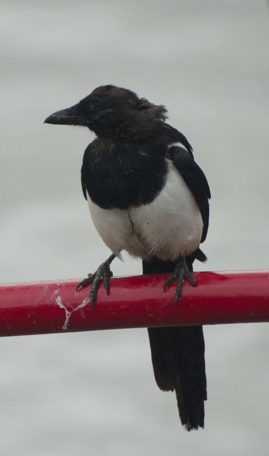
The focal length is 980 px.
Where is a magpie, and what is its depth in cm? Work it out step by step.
Position in the image: (148, 219)
Opposite edges: (110, 84), (200, 426)
Apparent size = √((200 − 110)² + (426 − 84)²) = 354 px
Physical size ≈ 34.0 cm
Depth = focal length × physical size / apparent size = 980 × 34.0 / 354 = 94.1 cm
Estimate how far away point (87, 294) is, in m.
0.806
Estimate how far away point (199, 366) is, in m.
0.935
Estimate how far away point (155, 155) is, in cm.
93.3
